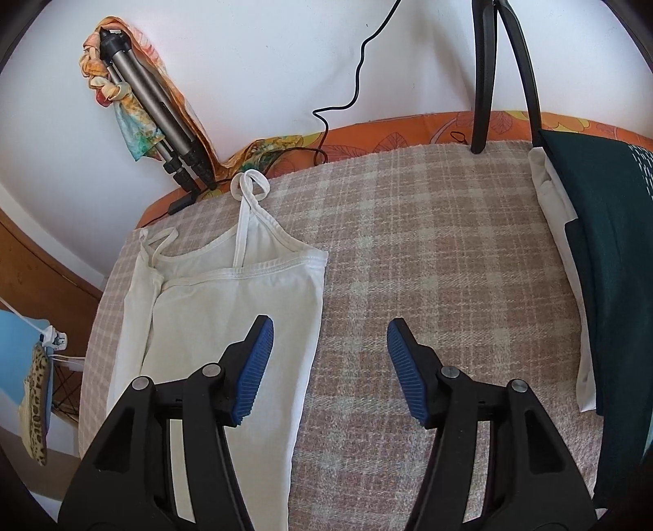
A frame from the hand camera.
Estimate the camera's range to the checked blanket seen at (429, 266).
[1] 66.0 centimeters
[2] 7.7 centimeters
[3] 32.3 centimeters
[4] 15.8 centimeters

[4] 15.8 centimeters

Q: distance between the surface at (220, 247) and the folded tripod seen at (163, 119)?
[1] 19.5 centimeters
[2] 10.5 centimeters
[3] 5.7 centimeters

[1] 19.5 centimeters

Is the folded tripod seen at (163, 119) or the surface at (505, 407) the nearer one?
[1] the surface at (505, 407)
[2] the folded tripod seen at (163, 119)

[1] the surface at (505, 407)

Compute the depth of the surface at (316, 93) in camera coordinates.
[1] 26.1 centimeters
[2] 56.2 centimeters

[1] 26.1 centimeters

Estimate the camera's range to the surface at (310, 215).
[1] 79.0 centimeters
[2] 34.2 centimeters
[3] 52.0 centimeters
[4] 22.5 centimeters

[4] 22.5 centimeters

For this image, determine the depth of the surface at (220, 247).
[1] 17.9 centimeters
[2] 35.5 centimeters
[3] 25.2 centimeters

[3] 25.2 centimeters

